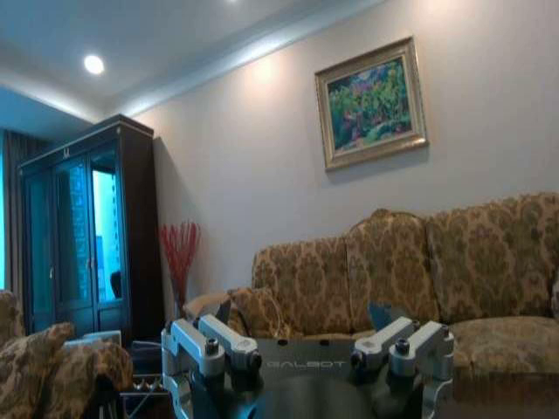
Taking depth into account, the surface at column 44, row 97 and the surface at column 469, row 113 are 3.73 m apart.
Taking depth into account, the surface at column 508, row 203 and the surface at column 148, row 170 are 3.02 m apart.
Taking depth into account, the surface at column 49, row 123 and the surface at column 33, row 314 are 1.54 m apart.
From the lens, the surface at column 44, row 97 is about 2.73 m away.
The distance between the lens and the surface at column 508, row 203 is 1.69 m.
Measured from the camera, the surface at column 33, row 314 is 2.99 m away.
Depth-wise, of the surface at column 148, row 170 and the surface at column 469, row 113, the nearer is the surface at column 469, row 113.
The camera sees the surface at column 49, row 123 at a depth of 3.04 m.
